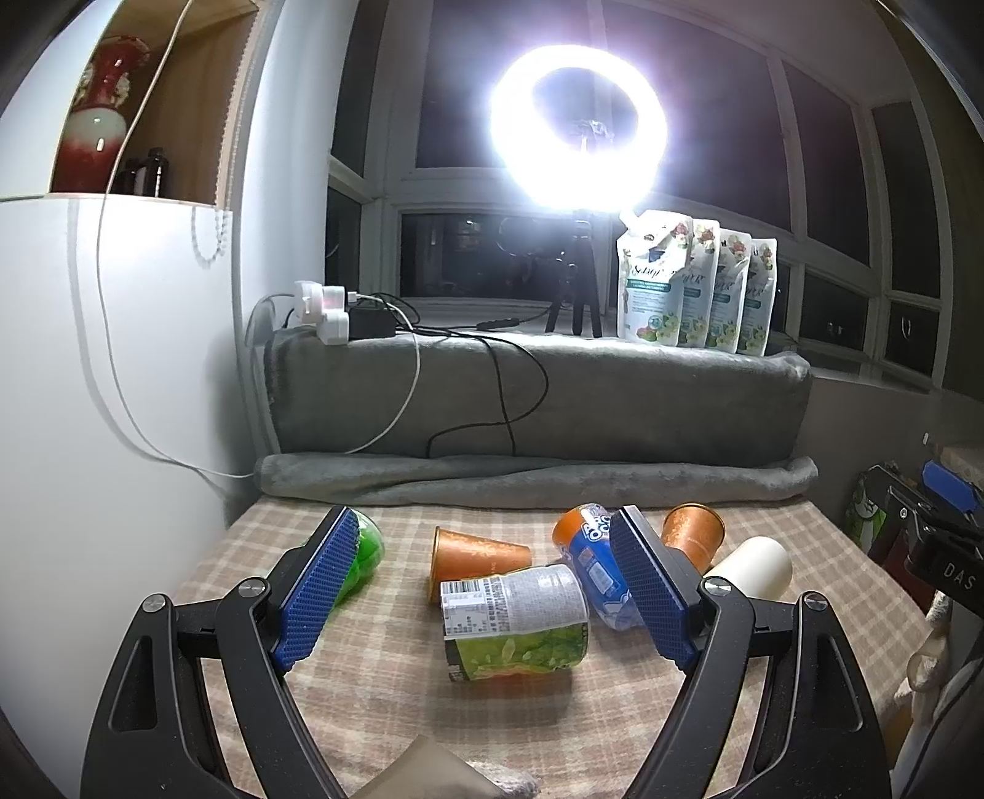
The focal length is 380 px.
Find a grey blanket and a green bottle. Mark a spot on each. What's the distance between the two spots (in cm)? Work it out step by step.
Grey blanket: pixel (469, 481), depth ≈ 45.7 cm
Green bottle: pixel (370, 553), depth ≈ 30.9 cm
Gap across the image ≈ 9.2 cm
Depth gap = 45.7 − 30.9 = 14.8 cm
Total distance = √(gap across the image² + depth gap²) = √(9.2² + 14.8²) = 17.4 cm
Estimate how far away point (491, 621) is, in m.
0.214
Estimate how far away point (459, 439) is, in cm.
48.0
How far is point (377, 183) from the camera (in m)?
0.994
